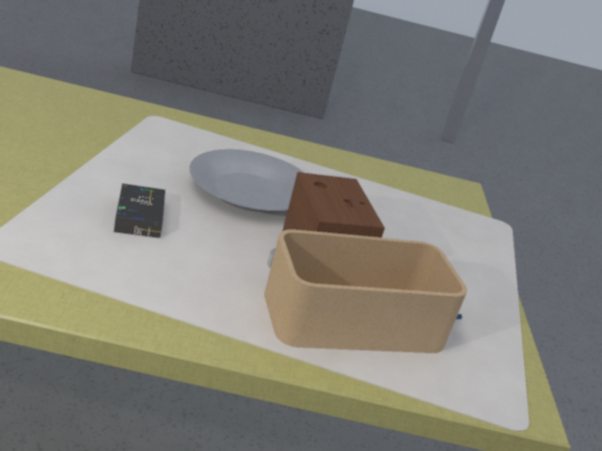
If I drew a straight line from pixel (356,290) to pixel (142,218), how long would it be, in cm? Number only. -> 25.3
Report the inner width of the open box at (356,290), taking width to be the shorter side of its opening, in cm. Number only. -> 8.6
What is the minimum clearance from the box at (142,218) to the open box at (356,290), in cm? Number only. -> 13.1
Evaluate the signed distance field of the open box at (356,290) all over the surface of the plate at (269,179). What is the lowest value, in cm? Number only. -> 12.1
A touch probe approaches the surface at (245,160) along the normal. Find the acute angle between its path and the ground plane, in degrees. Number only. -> 61
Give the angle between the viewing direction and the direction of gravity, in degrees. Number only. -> 62
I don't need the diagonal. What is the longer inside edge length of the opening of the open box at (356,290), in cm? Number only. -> 16.6
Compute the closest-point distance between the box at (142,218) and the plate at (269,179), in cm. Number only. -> 4.3
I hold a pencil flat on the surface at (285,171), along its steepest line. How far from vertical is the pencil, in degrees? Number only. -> 61
